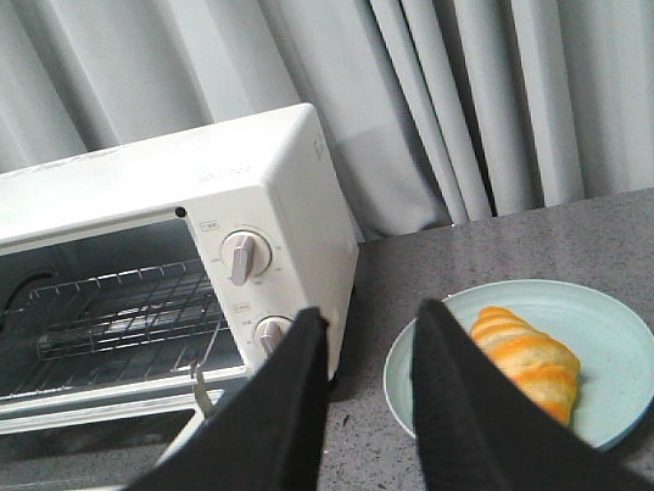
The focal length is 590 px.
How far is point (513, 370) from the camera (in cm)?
41.1
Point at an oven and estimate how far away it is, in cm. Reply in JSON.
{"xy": [283, 212], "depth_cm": 43.7}
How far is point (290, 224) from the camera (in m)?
0.446
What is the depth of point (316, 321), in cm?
10.4
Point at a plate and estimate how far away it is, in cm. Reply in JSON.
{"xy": [610, 358], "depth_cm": 45.3}
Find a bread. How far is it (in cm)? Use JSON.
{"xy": [527, 361], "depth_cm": 41.2}
